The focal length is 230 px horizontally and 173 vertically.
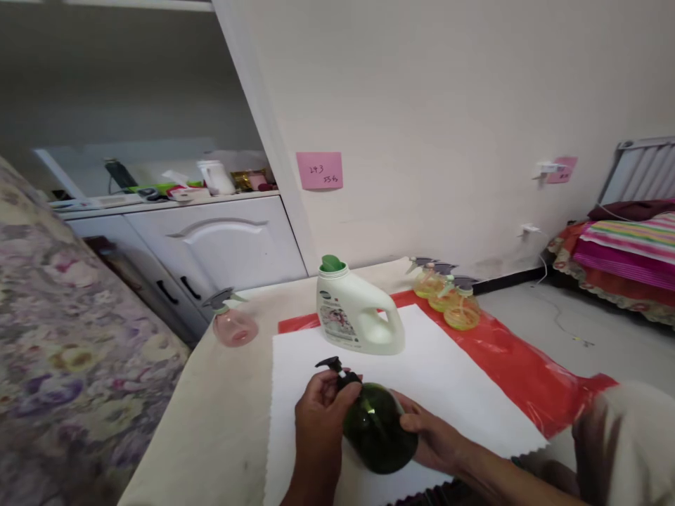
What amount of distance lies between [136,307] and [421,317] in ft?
2.058

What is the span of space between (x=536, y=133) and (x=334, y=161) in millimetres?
806

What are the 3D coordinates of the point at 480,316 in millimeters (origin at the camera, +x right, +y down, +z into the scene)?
(363, 213, 543)

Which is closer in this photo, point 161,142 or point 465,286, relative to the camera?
point 465,286

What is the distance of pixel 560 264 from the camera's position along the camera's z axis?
1094mm

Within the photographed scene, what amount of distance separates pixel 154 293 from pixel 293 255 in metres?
0.487

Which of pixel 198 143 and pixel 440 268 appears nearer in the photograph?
pixel 440 268

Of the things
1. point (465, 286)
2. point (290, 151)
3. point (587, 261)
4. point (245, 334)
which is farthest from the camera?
point (587, 261)

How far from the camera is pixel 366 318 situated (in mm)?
474

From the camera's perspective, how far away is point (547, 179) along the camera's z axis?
0.924 m

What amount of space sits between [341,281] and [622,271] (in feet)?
4.071

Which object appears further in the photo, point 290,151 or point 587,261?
point 587,261

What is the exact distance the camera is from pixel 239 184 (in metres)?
0.893

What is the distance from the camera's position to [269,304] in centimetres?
74.6

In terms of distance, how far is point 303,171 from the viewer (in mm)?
710

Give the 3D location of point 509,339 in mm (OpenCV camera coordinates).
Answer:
(383, 255, 473)

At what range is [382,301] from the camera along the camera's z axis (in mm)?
425

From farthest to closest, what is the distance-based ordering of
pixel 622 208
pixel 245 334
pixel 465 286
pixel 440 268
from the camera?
pixel 622 208 > pixel 245 334 > pixel 440 268 > pixel 465 286

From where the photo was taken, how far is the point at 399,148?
753mm

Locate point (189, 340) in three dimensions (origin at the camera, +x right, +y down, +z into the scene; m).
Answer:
(-0.606, 0.482, 1.031)

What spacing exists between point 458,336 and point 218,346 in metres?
0.589

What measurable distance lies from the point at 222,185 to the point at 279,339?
0.638 meters

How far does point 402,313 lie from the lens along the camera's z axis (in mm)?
606
